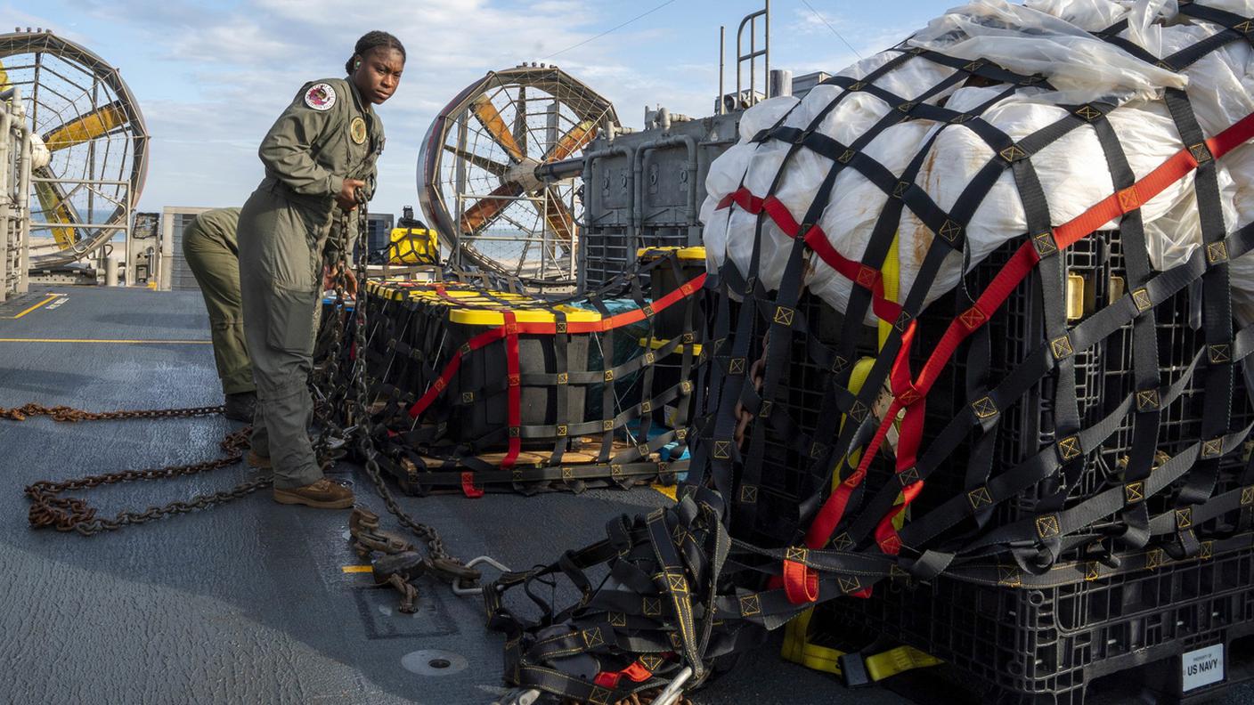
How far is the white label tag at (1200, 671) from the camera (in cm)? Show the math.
Opposite edges: (1222, 643), (1182, 692)
Actual span ≈ 17.8 cm
Span in pixels = √((1222 - 1182)² + (692 - 643)²) = 63 px
Focal length ≈ 990 px
Distance = focal length · actual span / span in pixels = 990 · 17.8 / 63 = 279.7 cm
